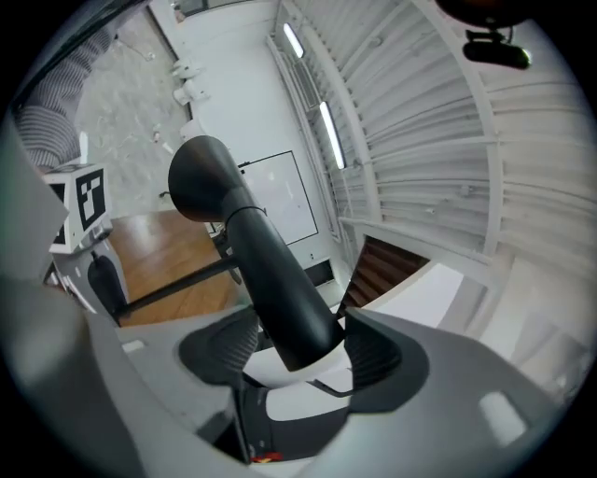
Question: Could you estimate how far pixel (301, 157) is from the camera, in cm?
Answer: 327.7 centimeters

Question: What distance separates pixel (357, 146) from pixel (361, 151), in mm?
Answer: 103 millimeters

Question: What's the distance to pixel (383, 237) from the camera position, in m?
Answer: 2.038 meters

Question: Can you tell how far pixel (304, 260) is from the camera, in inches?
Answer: 160.0 inches

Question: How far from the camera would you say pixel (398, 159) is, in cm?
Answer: 146.4 centimeters

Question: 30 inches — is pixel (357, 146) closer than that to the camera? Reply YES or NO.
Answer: NO

